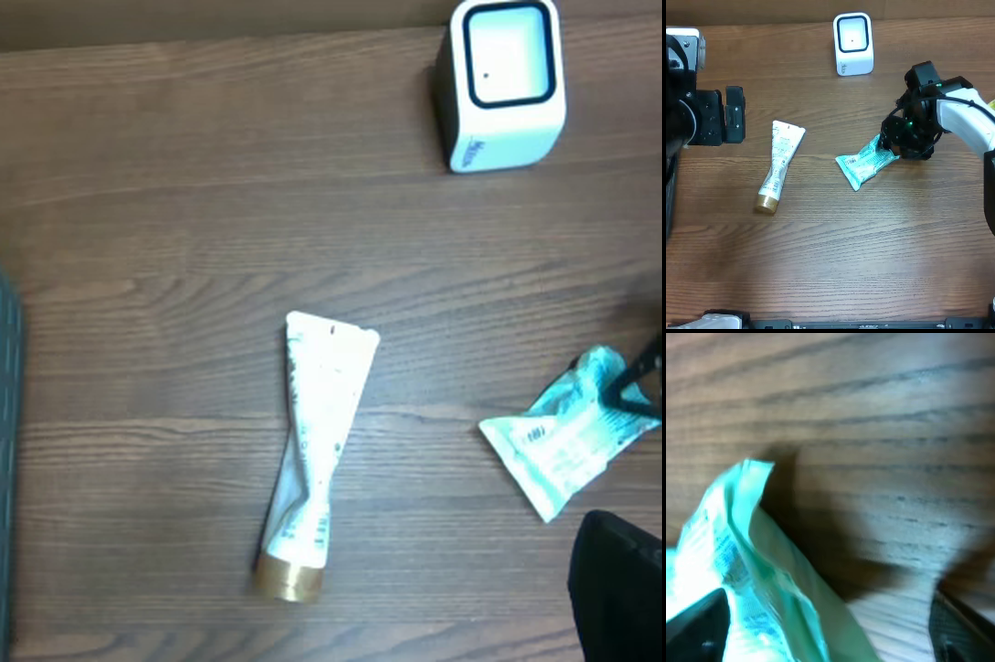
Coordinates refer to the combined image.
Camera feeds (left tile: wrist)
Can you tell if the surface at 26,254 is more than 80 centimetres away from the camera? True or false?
False.
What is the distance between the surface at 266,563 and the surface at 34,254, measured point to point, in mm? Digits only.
332
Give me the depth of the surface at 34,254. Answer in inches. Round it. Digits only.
20
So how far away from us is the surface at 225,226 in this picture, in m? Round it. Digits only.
0.53
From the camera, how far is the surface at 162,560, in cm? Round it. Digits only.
45
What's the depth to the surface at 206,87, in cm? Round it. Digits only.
57
